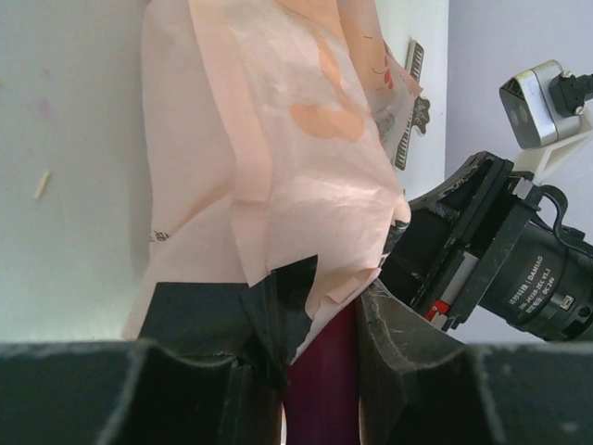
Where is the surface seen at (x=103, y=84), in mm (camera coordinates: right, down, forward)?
(-66, -47, 141)

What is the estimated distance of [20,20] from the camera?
0.119 m

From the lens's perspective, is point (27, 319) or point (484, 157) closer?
point (27, 319)

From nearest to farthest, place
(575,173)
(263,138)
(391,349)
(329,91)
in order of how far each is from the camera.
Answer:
(391,349), (263,138), (329,91), (575,173)

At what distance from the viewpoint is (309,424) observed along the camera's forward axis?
0.101m

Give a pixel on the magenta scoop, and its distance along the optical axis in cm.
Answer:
(321, 380), 10.5 cm

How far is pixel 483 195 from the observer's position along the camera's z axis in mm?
200

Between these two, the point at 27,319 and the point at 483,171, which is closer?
the point at 27,319

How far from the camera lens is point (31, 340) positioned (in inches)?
5.00

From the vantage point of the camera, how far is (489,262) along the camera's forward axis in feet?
0.631

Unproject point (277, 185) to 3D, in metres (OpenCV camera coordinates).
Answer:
(-0.005, -0.009, 0.101)

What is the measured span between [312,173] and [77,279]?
0.292 feet

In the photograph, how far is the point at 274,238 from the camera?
102 mm

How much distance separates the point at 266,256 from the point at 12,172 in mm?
80

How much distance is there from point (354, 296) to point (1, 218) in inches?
4.04

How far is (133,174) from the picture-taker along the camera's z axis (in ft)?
0.502

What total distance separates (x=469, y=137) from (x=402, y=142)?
0.979 feet

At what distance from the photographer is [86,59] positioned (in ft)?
0.444
